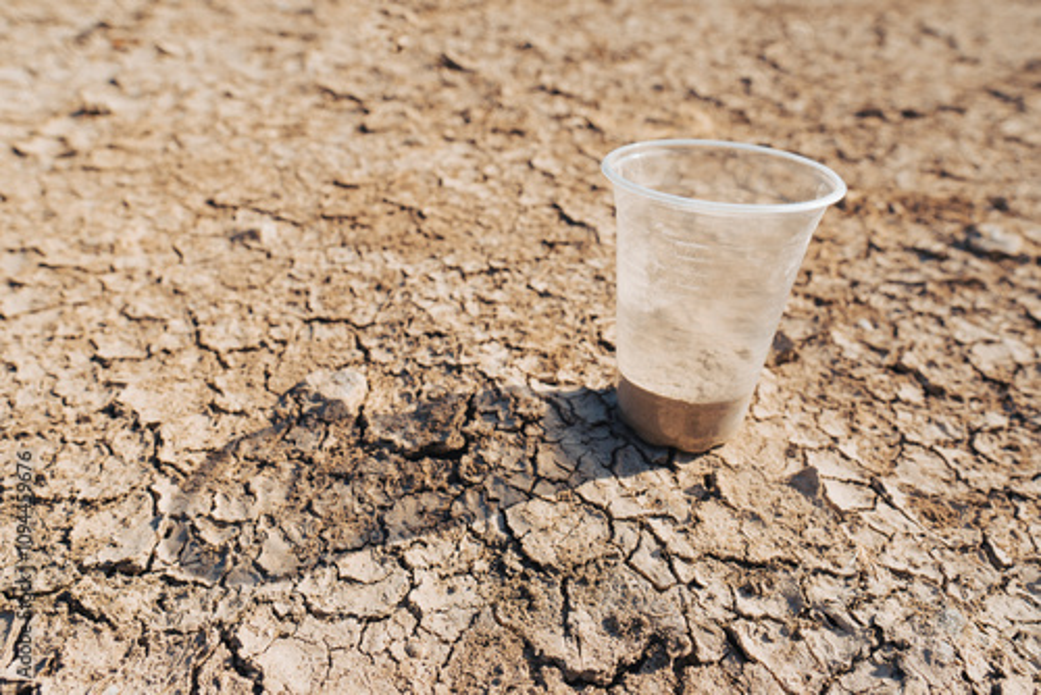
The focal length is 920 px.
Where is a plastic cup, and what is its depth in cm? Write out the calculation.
Location: (706, 277)
Opposite edges: (669, 444), (735, 144)
Size in the image = √((735 - 669)² + (444 - 144)²) = 307 px
True size ≈ 9.3 cm
Depth = focal length × true size / size in the image = 920 × 9.3 / 307 = 27.9 cm
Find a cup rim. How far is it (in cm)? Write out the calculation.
Location: (717, 202)
Opposite edges: (600, 165), (844, 192)
Size in the image = √((844 - 600)² + (192 - 165)²) = 245 px
True size ≈ 7.2 cm
Depth = focal length × true size / size in the image = 920 × 7.2 / 245 = 27.0 cm
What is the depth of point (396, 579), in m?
0.271
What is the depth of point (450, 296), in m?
0.360
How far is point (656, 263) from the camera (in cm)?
27.1
